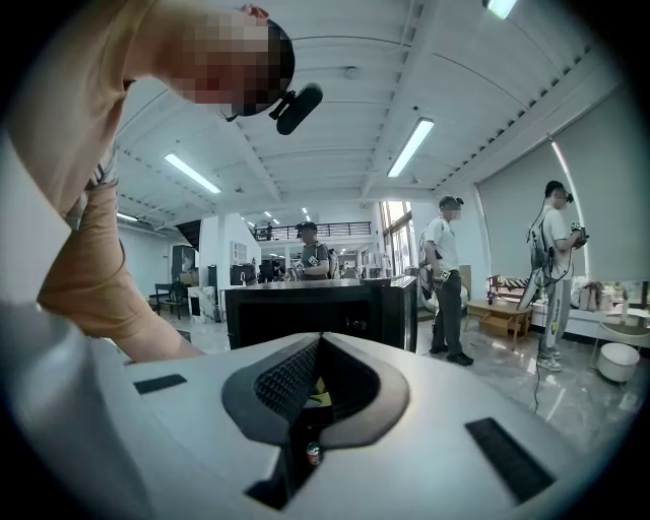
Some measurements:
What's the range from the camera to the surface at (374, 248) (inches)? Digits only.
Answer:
185.7
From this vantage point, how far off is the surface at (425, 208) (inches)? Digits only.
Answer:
137.0
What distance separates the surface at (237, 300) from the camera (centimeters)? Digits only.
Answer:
32.7
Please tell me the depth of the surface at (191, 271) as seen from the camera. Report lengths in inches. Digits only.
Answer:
135.8
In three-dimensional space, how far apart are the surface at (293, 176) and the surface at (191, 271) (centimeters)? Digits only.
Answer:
374.4
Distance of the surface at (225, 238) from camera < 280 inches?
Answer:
yes
